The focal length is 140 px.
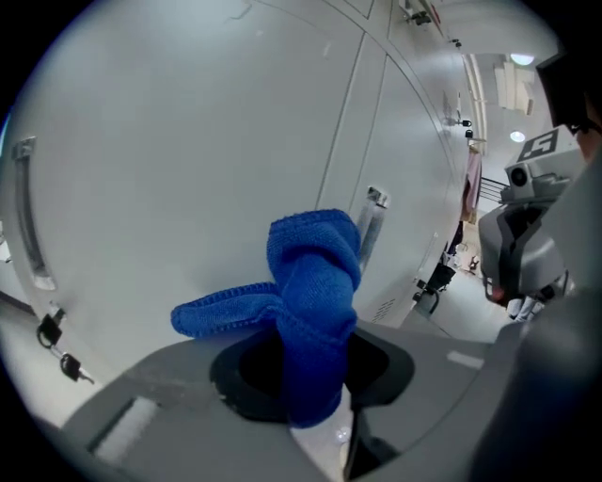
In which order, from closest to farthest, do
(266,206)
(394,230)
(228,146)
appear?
1. (228,146)
2. (266,206)
3. (394,230)

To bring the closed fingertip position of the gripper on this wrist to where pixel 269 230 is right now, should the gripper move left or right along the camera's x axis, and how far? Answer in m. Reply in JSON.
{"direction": "left", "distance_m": 0.029}

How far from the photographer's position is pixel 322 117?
7.2 centimetres

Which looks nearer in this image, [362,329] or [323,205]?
[362,329]

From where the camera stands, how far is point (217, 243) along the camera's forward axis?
0.246 feet

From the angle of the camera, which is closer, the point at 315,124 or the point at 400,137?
the point at 315,124

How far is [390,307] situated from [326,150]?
12.49 inches

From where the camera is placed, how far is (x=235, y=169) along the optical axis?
0.065 m

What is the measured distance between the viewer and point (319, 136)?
0.077 meters

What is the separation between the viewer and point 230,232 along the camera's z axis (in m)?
0.076

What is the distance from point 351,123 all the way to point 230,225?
0.107 metres

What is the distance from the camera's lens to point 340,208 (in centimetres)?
10.6

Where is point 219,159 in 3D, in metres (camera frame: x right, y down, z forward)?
(-0.042, -0.042, 0.059)

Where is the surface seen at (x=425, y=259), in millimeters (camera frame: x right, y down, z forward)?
(279, 37, 267)

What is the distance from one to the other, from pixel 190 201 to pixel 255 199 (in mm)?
35

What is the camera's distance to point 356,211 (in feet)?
0.377

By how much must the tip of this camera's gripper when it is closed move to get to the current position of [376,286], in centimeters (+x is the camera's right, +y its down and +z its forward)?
(9.6, 0.8, 7.6)

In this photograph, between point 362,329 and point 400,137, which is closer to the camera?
point 362,329

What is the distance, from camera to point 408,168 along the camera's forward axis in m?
0.131

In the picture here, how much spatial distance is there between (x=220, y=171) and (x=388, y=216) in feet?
0.516

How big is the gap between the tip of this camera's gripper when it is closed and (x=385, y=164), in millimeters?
143

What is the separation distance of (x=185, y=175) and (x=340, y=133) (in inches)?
3.80

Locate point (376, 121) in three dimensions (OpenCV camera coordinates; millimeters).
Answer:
(61, -102, 90)

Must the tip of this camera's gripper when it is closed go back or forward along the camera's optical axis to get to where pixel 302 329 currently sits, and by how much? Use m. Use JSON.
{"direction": "back", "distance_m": 0.043}

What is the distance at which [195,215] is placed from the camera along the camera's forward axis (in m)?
0.063

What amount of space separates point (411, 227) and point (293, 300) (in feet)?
0.650

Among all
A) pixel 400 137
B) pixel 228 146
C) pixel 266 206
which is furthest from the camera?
pixel 400 137
